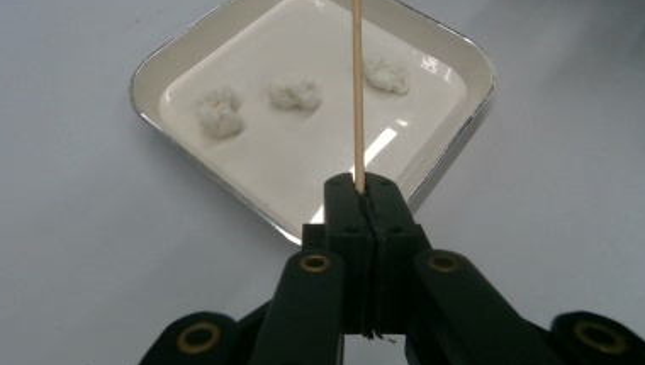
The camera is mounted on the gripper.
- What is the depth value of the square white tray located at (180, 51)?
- About 201 millimetres
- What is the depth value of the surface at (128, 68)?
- About 211 millimetres
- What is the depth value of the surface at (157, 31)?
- About 226 millimetres
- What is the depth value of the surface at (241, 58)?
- About 215 millimetres
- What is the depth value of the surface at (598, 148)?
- About 198 millimetres
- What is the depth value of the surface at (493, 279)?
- About 163 millimetres
